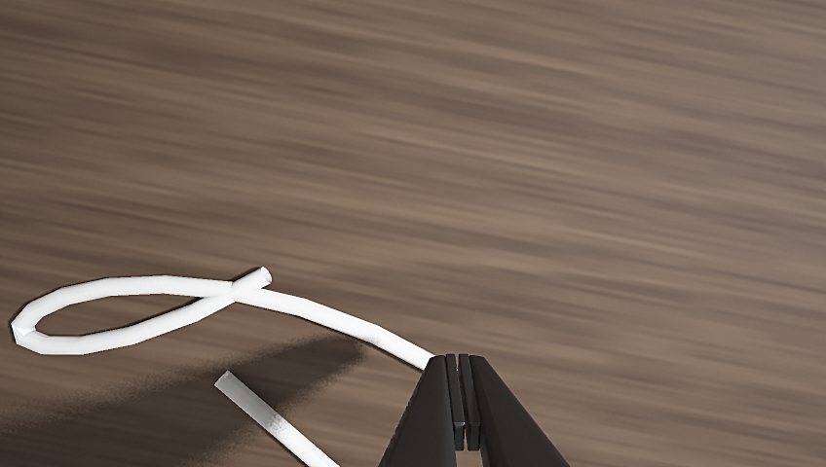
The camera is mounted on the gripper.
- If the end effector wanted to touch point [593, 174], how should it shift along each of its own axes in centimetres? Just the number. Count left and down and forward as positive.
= -4.6, -4.0, 4.3
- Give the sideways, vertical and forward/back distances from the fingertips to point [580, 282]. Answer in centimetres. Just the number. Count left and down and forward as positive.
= -4.2, -0.6, 3.4
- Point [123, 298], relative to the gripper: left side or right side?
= left
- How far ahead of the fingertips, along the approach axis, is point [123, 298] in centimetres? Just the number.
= 3.3
